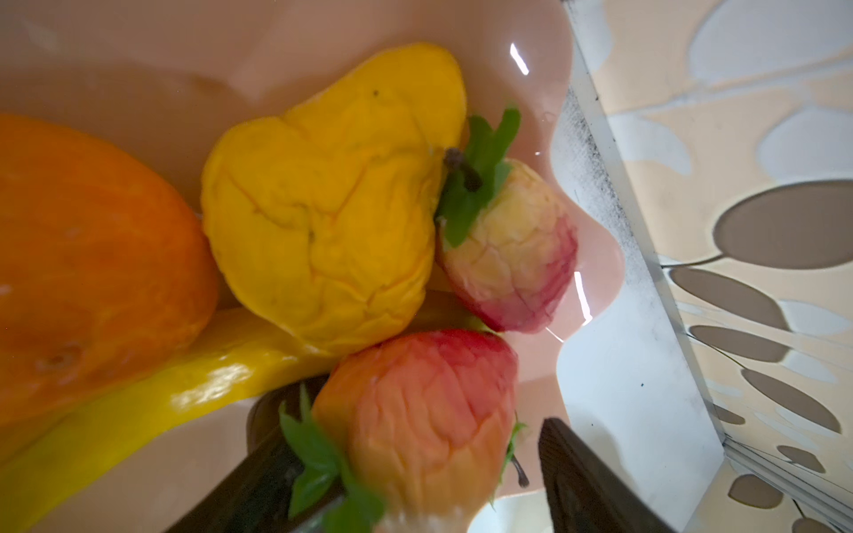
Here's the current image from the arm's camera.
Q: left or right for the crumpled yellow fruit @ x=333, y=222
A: left
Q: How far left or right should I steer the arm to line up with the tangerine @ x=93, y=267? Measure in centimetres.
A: 6.5 to the left
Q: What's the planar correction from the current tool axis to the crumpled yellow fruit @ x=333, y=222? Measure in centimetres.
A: 2.2 to the left / 6.4 up
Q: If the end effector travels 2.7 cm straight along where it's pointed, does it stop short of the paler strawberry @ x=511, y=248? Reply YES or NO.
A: NO
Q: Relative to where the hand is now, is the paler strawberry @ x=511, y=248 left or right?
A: right
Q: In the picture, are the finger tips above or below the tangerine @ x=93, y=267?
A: below
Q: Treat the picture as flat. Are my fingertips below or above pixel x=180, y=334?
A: below
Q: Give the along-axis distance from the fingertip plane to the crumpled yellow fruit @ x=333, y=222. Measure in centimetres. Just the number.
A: 0.6
